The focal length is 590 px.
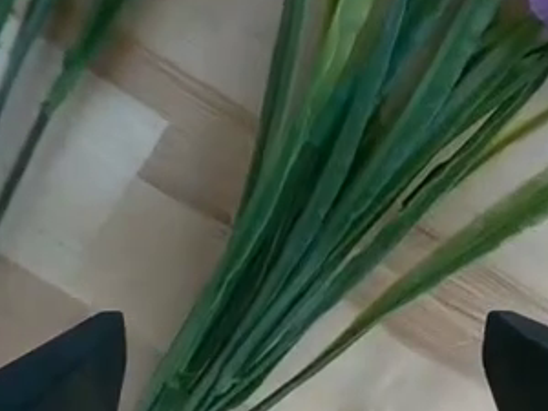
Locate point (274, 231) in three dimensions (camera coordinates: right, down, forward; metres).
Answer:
(0.000, 0.005, 0.116)

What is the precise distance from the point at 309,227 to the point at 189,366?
0.126ft

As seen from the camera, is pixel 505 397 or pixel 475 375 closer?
pixel 505 397

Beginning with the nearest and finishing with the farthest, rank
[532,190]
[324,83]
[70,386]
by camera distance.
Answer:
1. [70,386]
2. [324,83]
3. [532,190]

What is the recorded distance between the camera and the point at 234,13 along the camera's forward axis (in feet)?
0.423

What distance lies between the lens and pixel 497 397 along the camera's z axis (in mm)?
101

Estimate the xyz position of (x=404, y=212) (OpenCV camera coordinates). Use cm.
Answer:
(2.6, 0.2, 12.0)

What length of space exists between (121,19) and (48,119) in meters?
0.027

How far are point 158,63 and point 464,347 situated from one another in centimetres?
9.5

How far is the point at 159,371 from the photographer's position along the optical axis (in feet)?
0.414

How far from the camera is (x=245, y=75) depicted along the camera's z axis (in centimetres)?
13.0

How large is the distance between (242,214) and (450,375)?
0.065m

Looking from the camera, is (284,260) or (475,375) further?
(475,375)

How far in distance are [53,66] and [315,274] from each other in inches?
2.81

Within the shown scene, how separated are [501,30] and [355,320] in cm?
6.6

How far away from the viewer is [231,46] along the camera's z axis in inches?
5.10

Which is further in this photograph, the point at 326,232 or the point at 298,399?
the point at 298,399

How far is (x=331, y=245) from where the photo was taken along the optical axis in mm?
115

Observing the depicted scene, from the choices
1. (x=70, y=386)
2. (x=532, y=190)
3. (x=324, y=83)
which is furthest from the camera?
(x=532, y=190)

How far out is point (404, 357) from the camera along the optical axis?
0.452 ft

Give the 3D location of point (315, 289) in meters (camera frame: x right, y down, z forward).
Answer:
(0.008, 0.017, 0.117)

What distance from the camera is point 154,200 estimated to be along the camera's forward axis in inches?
5.19

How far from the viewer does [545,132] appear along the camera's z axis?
13.3 cm
